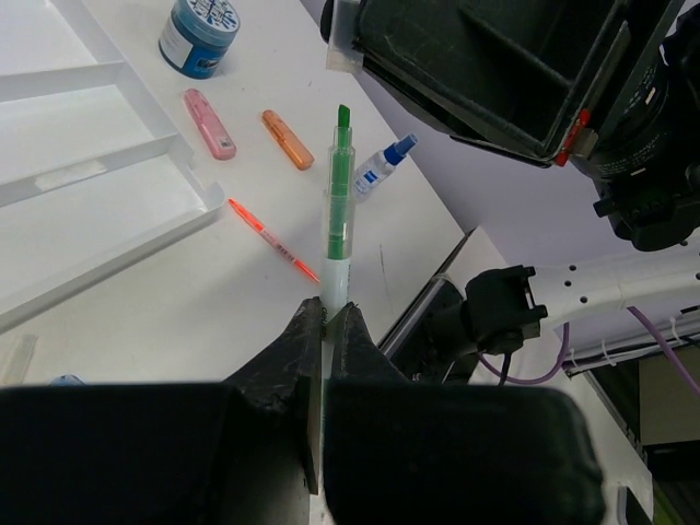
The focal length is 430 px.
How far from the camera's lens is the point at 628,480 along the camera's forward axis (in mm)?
765

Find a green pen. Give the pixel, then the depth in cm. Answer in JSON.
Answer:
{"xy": [337, 219], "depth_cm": 12.7}

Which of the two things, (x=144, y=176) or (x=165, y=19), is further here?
(x=165, y=19)

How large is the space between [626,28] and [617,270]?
1.122ft

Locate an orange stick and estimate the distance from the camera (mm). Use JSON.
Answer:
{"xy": [287, 139], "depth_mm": 525}

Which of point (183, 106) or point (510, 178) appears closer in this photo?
point (183, 106)

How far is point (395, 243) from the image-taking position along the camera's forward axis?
23.70 inches

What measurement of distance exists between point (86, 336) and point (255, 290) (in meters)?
0.151

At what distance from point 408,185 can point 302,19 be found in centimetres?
31.7

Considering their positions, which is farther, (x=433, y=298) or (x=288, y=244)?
(x=433, y=298)

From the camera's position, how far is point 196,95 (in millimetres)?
461

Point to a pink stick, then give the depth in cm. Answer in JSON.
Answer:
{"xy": [209, 123], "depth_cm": 45.5}

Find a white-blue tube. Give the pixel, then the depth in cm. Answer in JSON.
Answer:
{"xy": [385, 166], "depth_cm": 51.1}

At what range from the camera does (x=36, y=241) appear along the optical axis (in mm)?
312

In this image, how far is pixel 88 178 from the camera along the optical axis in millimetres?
354

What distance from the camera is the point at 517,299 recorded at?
0.450 m

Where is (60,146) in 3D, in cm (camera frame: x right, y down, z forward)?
(-23.9, -10.0, 35.1)

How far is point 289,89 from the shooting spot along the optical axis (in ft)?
1.925

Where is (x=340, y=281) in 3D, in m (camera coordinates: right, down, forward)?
(-0.003, 0.005, 0.135)

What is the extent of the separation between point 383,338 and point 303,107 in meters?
0.332

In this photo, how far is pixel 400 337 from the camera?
1.692 feet
